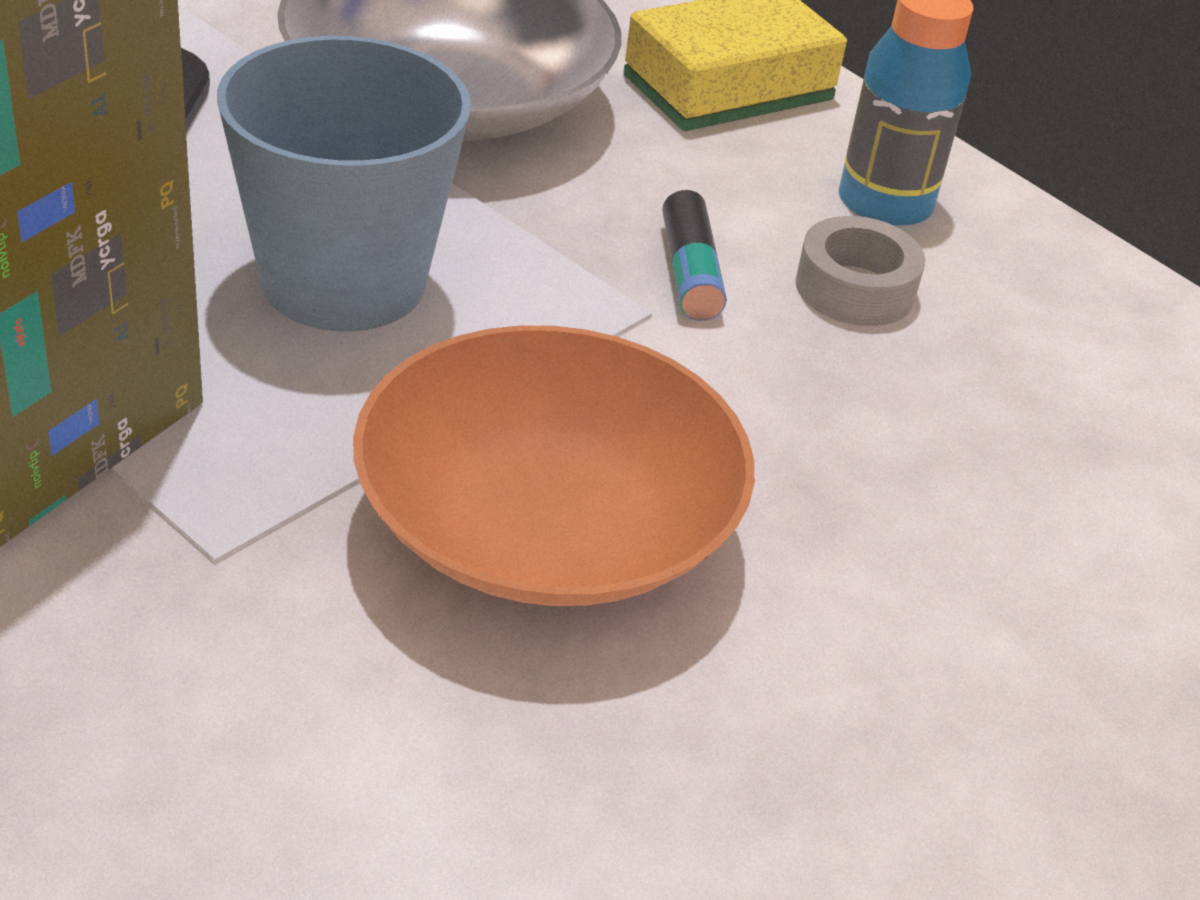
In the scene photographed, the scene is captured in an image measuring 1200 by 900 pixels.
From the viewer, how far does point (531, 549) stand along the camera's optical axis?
0.56m

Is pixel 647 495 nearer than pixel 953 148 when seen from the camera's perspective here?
Yes

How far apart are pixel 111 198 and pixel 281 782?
0.589 feet

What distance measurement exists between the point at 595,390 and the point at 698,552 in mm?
98

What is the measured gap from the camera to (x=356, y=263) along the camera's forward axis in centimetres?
61.5

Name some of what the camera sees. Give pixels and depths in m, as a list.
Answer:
- bowl [553, 463]: 0.592 m
- battery [693, 256]: 0.674 m

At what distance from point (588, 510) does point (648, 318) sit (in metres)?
0.12

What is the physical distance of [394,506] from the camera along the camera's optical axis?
54.8 cm

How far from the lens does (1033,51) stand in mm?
2516

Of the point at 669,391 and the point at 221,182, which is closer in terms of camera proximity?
the point at 669,391

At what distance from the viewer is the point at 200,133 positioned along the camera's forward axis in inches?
28.82

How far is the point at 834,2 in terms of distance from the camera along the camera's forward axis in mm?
2568

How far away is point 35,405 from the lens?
1.725ft

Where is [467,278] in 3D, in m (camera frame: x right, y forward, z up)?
(-0.052, 0.674, 0.067)

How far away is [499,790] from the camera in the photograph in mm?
494

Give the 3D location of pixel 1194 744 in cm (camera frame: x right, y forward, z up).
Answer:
(18.4, 53.5, -9.1)

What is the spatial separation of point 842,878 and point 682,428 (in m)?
0.17

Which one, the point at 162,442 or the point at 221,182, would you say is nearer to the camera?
the point at 162,442
